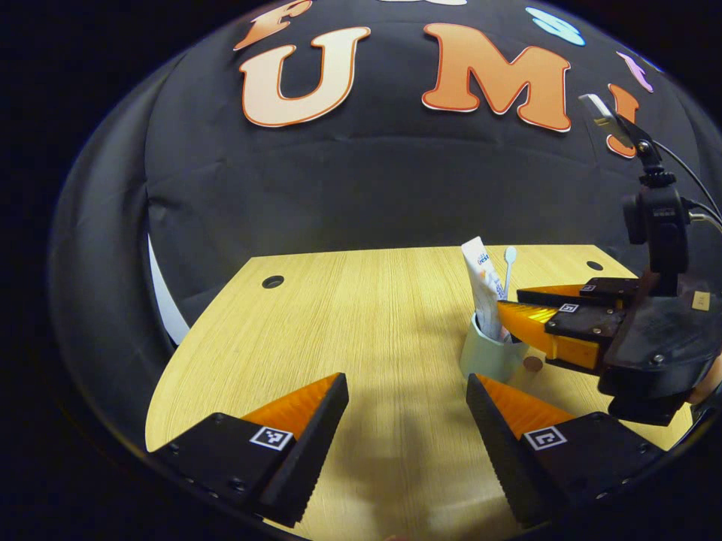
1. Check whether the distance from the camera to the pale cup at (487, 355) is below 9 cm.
no
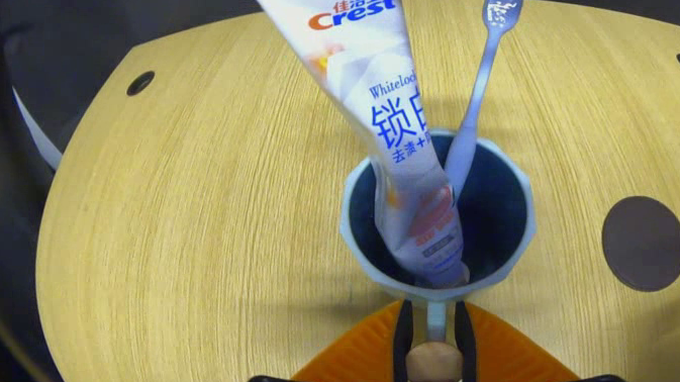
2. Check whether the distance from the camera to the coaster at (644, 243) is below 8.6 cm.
no
